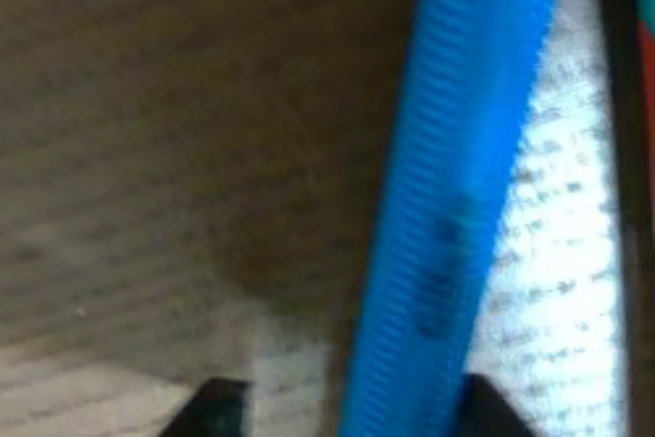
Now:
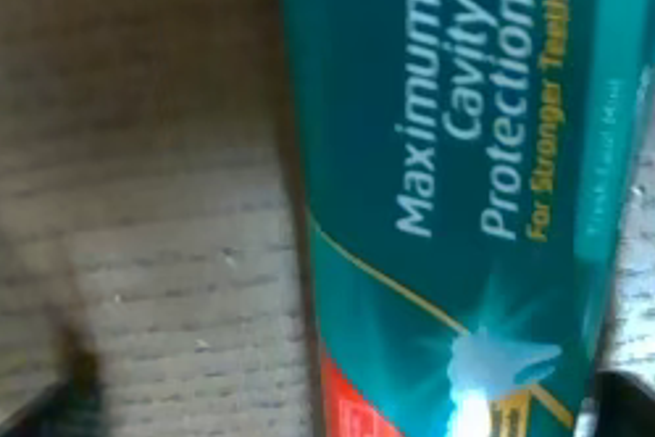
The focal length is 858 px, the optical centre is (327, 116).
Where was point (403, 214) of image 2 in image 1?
out of view
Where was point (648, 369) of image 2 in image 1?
out of view
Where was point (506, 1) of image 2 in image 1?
out of view
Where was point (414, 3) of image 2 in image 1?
out of view
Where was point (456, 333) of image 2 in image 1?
out of view
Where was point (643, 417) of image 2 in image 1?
on the gripper
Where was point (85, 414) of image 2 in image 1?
on the gripper
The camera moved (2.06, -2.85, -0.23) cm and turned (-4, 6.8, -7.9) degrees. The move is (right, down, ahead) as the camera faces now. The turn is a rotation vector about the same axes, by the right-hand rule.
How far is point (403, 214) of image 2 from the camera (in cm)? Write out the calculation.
In image 1: out of view, so can't triangulate
Depth by eye ≈ 6.8 cm
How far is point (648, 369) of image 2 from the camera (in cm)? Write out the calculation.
In image 1: out of view, so can't triangulate
Depth by eye ≈ 9.6 cm
